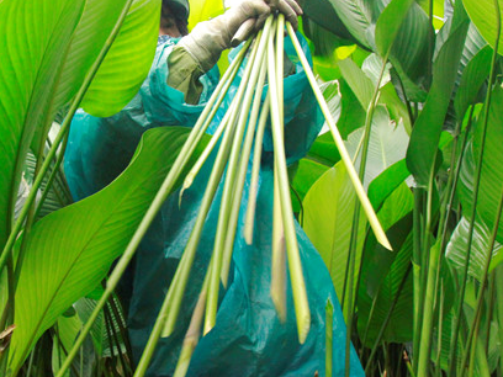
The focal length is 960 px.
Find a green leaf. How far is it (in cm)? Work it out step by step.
Position in the image: (88, 240)
Edge pixels: (11, 346), (176, 129)
Size in pixels = sqrt((176 - 11)^2 + (346 - 129)^2) = 273 px
Actual size: about 45.8 cm
Depth = focal length * actual size / size in pixels = 960 * 45.8 / 273 = 161.1 cm
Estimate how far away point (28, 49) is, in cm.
142.5
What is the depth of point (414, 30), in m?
2.071
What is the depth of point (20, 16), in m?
1.391
